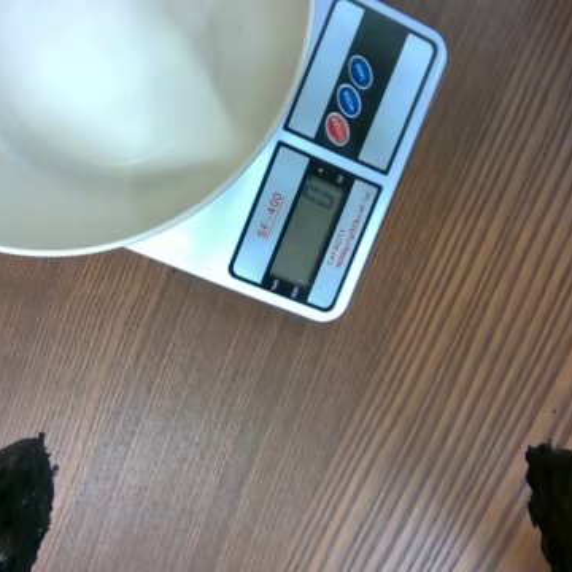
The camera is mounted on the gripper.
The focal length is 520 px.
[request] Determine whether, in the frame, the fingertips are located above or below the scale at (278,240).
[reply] The fingertips appear below the scale at (278,240) in the frame.
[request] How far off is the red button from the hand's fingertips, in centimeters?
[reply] I estimate 18.8 cm.
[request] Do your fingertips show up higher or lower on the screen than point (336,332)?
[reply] In the picture, the fingertips appear lower than point (336,332).
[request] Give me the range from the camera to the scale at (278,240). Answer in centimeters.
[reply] That's 25.0 cm.
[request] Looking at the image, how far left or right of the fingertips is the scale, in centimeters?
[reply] Probably 1.2 cm to the left.
